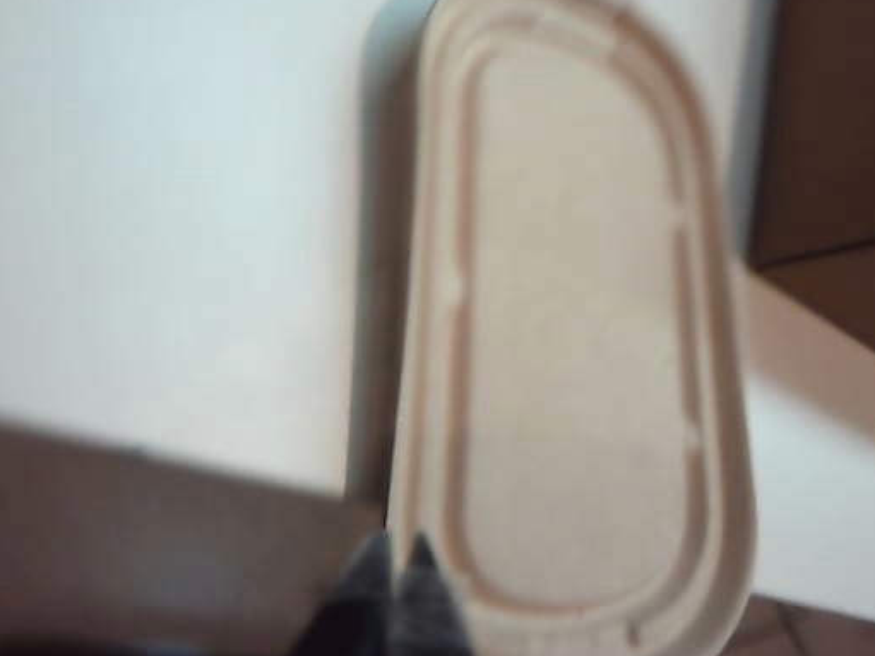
(1) If the robot kept only the right half of the image, would the lid still be visible?
Solution: yes
(2) Sharing only one half of the picture, right or left, which half would mostly show the lid?
Solution: right
